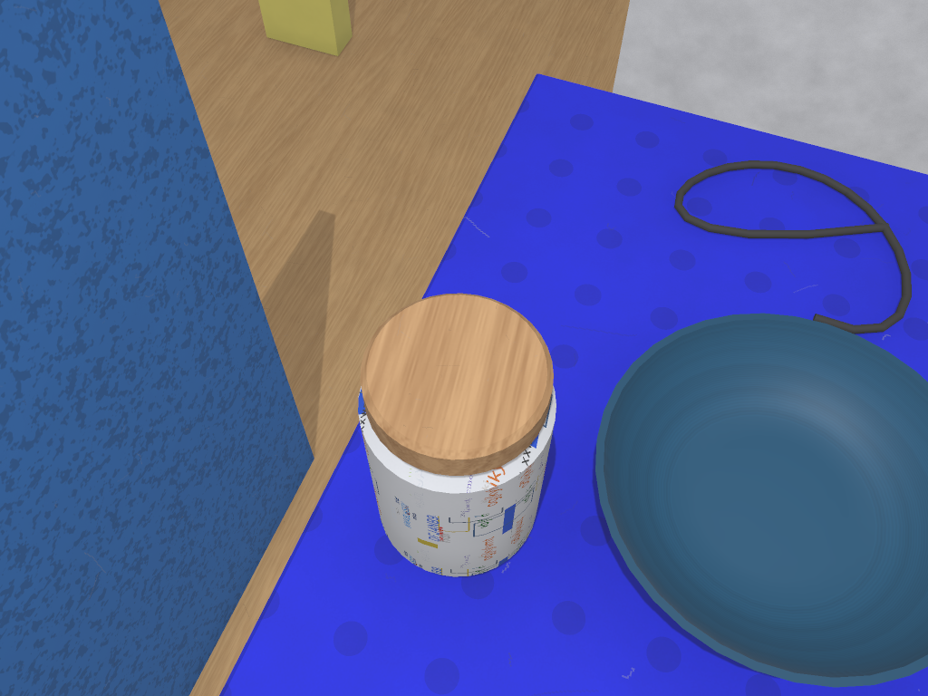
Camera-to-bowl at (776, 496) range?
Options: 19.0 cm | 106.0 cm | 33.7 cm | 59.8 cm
33.7 cm
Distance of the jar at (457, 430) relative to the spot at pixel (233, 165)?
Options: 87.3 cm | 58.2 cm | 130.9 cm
130.9 cm
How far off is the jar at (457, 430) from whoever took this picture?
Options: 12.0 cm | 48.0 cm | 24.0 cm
24.0 cm
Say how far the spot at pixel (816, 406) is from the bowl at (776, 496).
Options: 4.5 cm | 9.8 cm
4.5 cm
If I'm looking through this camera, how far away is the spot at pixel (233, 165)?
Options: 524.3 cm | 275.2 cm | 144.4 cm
144.4 cm
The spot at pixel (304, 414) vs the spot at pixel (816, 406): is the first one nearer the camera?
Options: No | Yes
No
